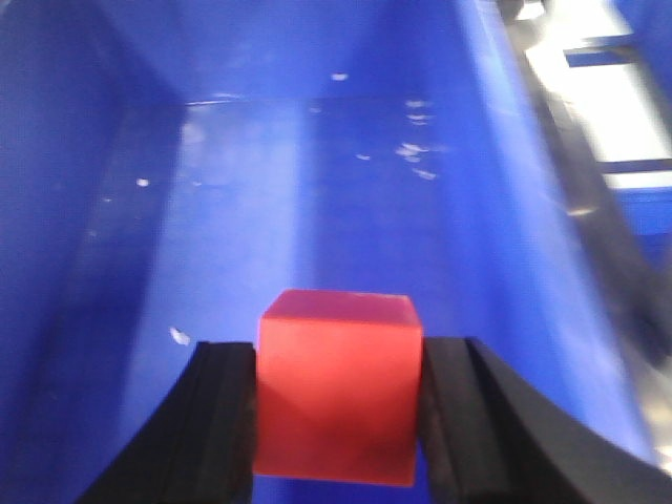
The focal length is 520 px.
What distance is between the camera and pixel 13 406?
1.164 ft

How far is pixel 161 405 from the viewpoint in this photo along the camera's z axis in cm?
8.8

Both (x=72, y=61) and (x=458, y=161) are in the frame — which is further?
(x=72, y=61)

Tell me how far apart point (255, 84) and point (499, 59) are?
0.296m

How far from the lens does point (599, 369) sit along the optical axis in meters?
0.195

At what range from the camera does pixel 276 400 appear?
10.5 cm

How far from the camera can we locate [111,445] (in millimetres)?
352

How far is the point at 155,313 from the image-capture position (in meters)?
0.409

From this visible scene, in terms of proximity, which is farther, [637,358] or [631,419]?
[637,358]

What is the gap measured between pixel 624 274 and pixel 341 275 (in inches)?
8.49

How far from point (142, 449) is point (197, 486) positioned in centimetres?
1.1

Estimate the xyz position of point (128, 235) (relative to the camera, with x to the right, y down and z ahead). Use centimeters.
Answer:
(-18.2, -0.1, 45.6)

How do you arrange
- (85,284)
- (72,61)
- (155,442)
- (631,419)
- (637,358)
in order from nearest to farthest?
(155,442)
(631,419)
(637,358)
(85,284)
(72,61)

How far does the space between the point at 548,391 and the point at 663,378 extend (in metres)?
0.172

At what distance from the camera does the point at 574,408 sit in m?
0.197

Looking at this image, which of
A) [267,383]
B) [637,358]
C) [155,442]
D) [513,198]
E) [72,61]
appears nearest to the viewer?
[155,442]

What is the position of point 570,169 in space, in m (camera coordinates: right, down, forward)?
(0.212, -0.061, 0.471)

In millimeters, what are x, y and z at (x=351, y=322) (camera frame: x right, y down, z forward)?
(3, 17, 103)

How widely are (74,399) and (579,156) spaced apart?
1.525 feet

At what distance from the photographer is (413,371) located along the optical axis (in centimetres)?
10.3

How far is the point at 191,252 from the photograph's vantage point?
44.3 cm

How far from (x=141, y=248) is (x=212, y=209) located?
7.0 centimetres

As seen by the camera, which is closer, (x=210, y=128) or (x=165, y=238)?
(x=165, y=238)
